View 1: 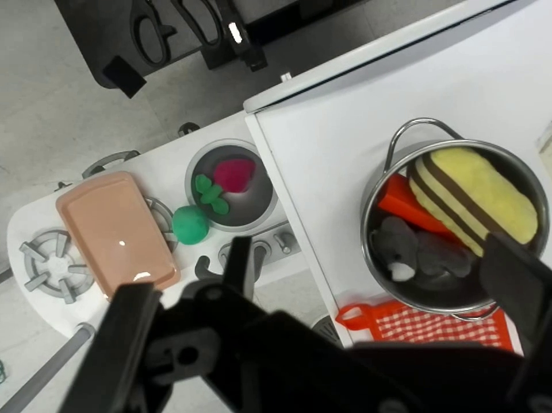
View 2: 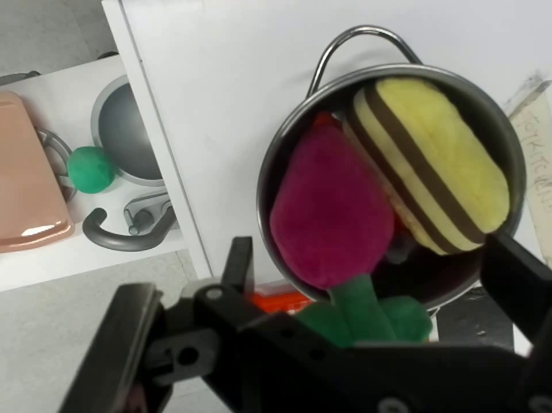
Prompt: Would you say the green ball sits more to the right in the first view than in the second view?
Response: yes

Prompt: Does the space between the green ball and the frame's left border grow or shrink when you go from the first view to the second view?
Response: shrink

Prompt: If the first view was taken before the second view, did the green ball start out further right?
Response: yes

